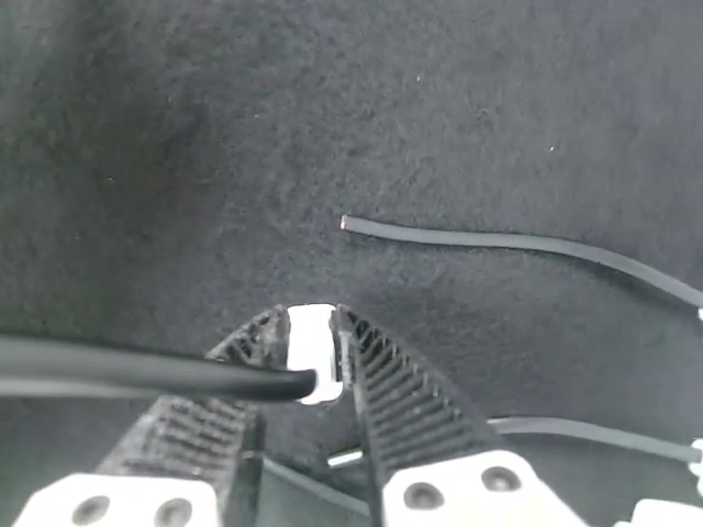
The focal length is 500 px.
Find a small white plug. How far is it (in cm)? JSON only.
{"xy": [310, 351], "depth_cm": 11.7}
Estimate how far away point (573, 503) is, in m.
0.166
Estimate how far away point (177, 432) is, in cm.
8.6
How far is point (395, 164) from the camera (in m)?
0.164
